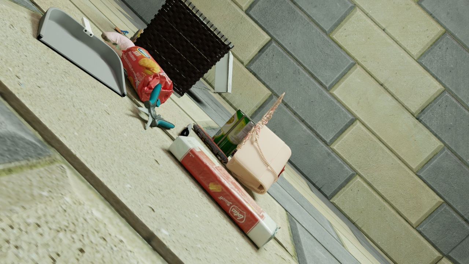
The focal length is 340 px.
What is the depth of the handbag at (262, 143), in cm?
77.0
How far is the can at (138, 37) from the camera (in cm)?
128.6
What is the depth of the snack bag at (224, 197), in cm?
56.7
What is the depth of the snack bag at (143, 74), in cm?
73.9
